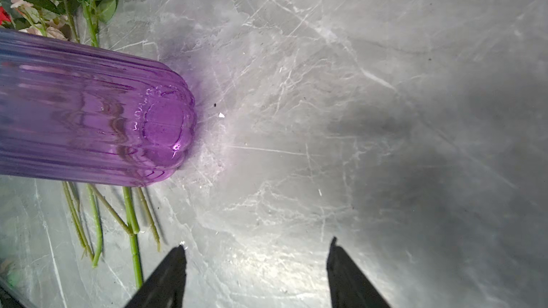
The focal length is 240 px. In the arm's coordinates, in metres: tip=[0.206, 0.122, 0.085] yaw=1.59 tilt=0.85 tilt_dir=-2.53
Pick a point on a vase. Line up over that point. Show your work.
Vase: at (9, 101)
Spot straight below the gripper: (314, 225)
Gap right in the image ≈ -0.133 m
Gap up in the image ≈ 0.071 m
Image right, in the arm's axes = (cos(yaw), sin(yaw)) = (cos(1.59), sin(1.59)) = (-0.019, 1.000)
Image up, in the arm's axes = (-sin(yaw), cos(yaw)) = (-1.000, -0.019)
Move = gap right × image right + gap up × image up = -0.133 × (-0.019, 1.000) + 0.071 × (-1.000, -0.019) = (-0.068, -0.134) m
New position = tip + move = (0.206, 0.122) + (-0.068, -0.134) = (0.138, -0.012) m
Length of the move = √((-0.068)² + (-0.134)²) = 0.150 m
Lined up before the move (within 0.02 m)? 0.150 ≥ 0.02, so no
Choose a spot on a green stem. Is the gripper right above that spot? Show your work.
Green stem: at (141, 194)
Spot straight below the gripper: (314, 225)
Gap right in the image ≈ -0.176 m
Gap up in the image ≈ 0.013 m
Image right, in the arm's axes = (cos(yaw), sin(yaw)) = (cos(1.59), sin(1.59)) = (-0.019, 1.000)
Image up, in the arm's axes = (-sin(yaw), cos(yaw)) = (-1.000, -0.019)
Move = gap right × image right + gap up × image up = -0.176 × (-0.019, 1.000) + 0.013 × (-1.000, -0.019) = (-0.010, -0.176) m
New position = tip + move = (0.206, 0.122) + (-0.010, -0.176) = (0.196, -0.054) m
Length of the move = √((-0.010)² + (-0.176)²) = 0.176 m
Lined up (within 0.02 m)? 0.176 ≥ 0.02, so no
